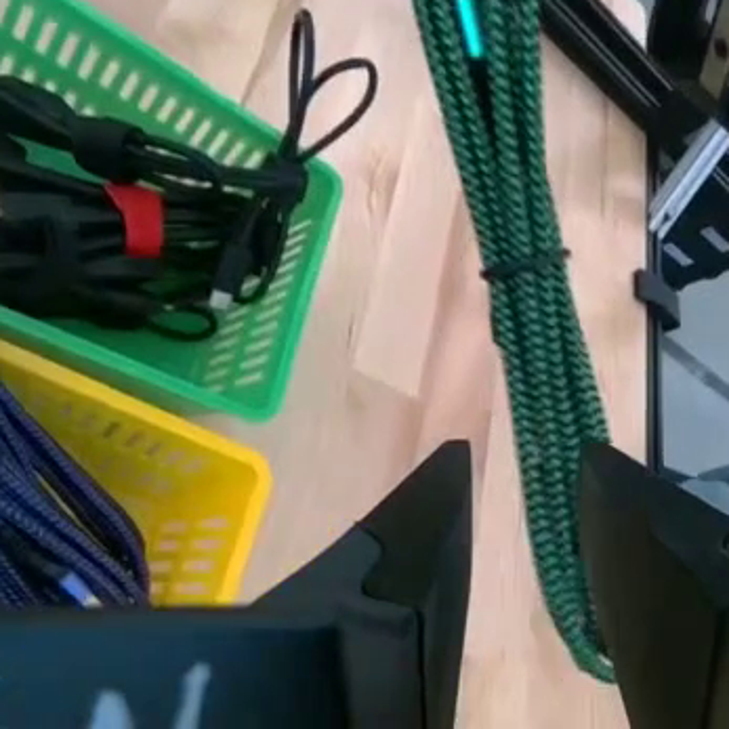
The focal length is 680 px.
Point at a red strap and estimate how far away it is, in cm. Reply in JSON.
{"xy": [137, 202], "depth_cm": 23.0}
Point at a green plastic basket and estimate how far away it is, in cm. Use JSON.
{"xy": [3, 17], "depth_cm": 22.3}
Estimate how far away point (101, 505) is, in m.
0.201
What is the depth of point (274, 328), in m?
0.248
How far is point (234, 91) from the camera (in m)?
0.324
